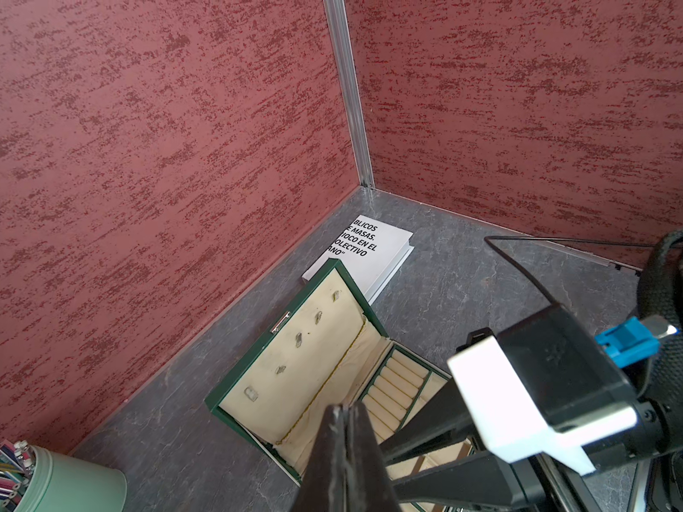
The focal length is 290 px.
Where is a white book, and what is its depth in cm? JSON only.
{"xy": [372, 248], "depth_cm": 65.2}
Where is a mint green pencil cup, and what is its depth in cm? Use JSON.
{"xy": [71, 484], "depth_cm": 39.8}
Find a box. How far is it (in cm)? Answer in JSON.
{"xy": [324, 358], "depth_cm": 42.6}
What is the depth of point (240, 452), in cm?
47.4
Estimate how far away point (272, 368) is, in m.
0.38
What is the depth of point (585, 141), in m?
0.51
